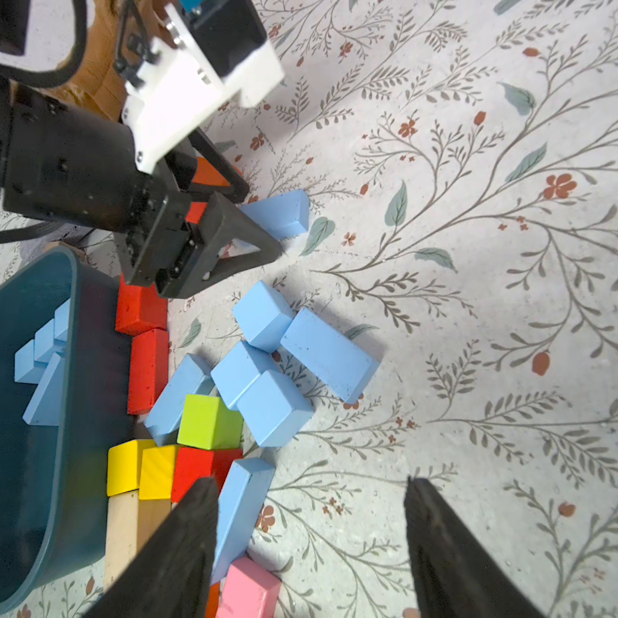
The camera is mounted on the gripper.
- Starting at the green cube at pixel [210, 428] in the picture, which horizontal direction leads toward the blue block at pixel [313, 342], left or right?
[A] left [B] right
- B
- Would moving the green cube at pixel [210, 428] rightward in the camera view bring it horizontally closer to the blue block at pixel [313, 342]?
[A] no [B] yes
- B
